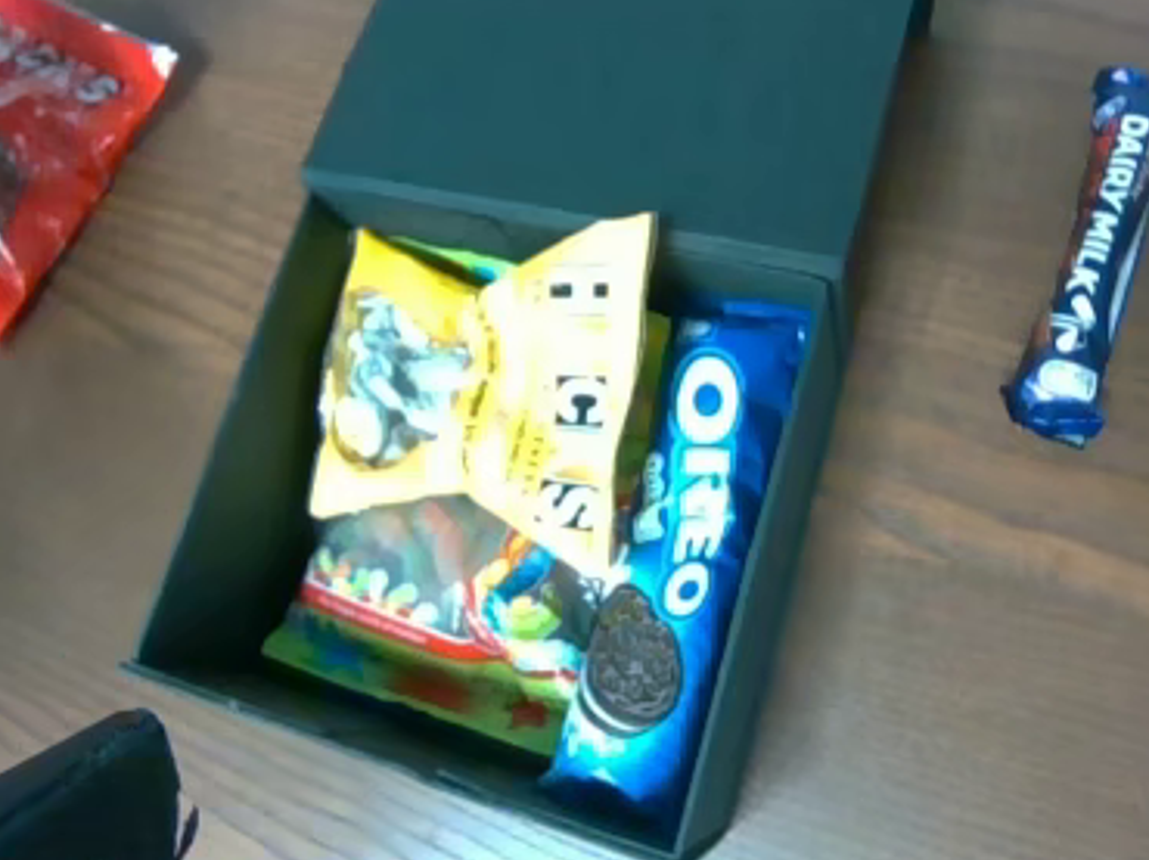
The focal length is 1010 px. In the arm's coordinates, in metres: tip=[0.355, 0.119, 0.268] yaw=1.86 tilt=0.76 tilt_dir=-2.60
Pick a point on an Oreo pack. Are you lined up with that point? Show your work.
Oreo pack: at (622, 762)
Where the gripper would land if lowered vertically: (830, 746)
Gap right in the image: about -0.060 m
Gap up in the image: about -0.005 m
Image right, in the arm's axes = (cos(yaw), sin(yaw)) = (cos(1.86), sin(1.86)) = (-0.285, 0.958)
Image up, in the arm's axes = (-sin(yaw), cos(yaw)) = (-0.958, -0.285)
Move = gap right * image right + gap up * image up = -0.060 * (-0.285, 0.958) + (-0.005) * (-0.958, -0.285) = (0.022, -0.056) m
Goal = tip + move = (0.355, 0.119) + (0.022, -0.056) = (0.377, 0.063) m
Length of the move = sqrt(0.022^2 + (-0.056)^2) = 0.060 m
Lined up (within 0.02 m)? 0.060 >= 0.02, so no
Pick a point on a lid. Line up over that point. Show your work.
Lid: at (631, 48)
Where the gripper would land if lowered vertically: (830, 746)
Gap right in the image: about -0.054 m
Gap up in the image: about 0.232 m
Image right, in the arm's axes = (cos(yaw), sin(yaw)) = (cos(1.86), sin(1.86)) = (-0.285, 0.958)
Image up, in the arm's axes = (-sin(yaw), cos(yaw)) = (-0.958, -0.285)
Move = gap right * image right + gap up * image up = -0.054 * (-0.285, 0.958) + 0.232 * (-0.958, -0.285) = (-0.207, -0.118) m
Goal = tip + move = (0.355, 0.119) + (-0.207, -0.118) = (0.148, 0.001) m
Length of the move = sqrt((-0.207)^2 + (-0.118)^2) = 0.238 m
Already lined up (within 0.02 m)? 0.238 >= 0.02, so no
